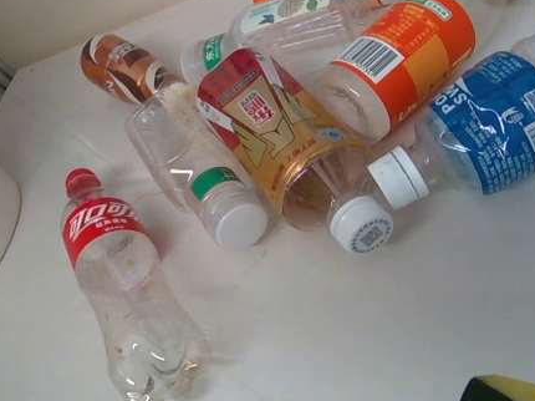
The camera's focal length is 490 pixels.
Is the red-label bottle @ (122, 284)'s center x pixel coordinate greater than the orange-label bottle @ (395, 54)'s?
No
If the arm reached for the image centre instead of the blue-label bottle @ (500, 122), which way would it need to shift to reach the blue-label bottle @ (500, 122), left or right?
Right
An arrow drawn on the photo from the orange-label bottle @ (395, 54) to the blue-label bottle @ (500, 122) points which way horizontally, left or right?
Right
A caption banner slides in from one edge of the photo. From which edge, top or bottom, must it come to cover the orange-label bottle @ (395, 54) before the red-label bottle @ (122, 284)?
Top
